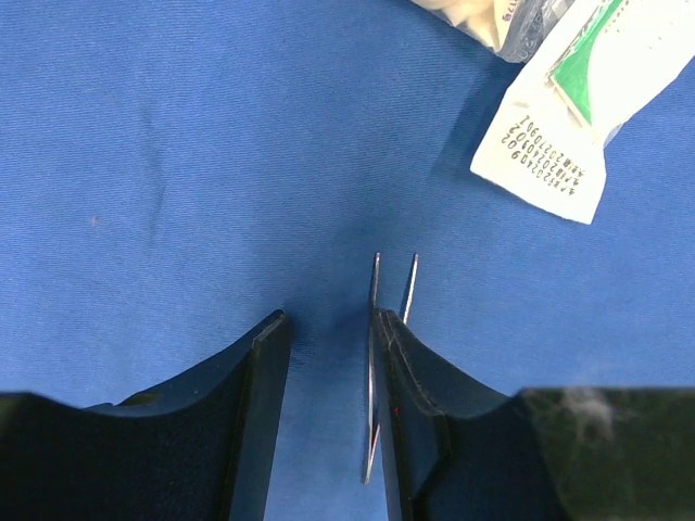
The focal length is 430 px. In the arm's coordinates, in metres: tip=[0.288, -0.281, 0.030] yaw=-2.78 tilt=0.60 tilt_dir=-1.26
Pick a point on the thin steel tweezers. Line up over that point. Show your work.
Thin steel tweezers: at (367, 474)
Where the gripper would land: (331, 312)
Offset right in the picture ~ 0.014 m
Offset up in the picture ~ -0.076 m
Picture right, in the arm's axes = (cos(yaw), sin(yaw)) = (cos(-2.78), sin(-2.78)) = (-0.935, -0.354)
Picture up, in the arm's axes = (-sin(yaw), cos(yaw)) = (0.354, -0.935)
Move = offset right * picture right + offset up * picture up = 0.014 * (-0.935, -0.354) + (-0.076) * (0.354, -0.935) = (-0.040, 0.066) m
Goal = tip + move = (0.288, -0.281) + (-0.040, 0.066) = (0.248, -0.215) m
Length of the move = sqrt((-0.040)**2 + 0.066**2) = 0.077 m
Lined up already (within 0.02 m)? 0.077 >= 0.02, so no
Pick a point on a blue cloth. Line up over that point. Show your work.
Blue cloth: at (213, 162)
Where the gripper would land: (331, 312)
Offset right in the picture ~ -0.037 m
Offset up in the picture ~ 0.054 m
Picture right, in the arm's axes = (cos(yaw), sin(yaw)) = (cos(-2.78), sin(-2.78)) = (-0.935, -0.354)
Picture up, in the arm's axes = (-sin(yaw), cos(yaw)) = (0.354, -0.935)
Move = offset right * picture right + offset up * picture up = -0.037 * (-0.935, -0.354) + 0.054 * (0.354, -0.935) = (0.054, -0.037) m
Goal = tip + move = (0.288, -0.281) + (0.054, -0.037) = (0.342, -0.318) m
Length of the move = sqrt(0.054**2 + (-0.037)**2) = 0.065 m
Lined up already (within 0.02 m)? 0.065 >= 0.02, so no
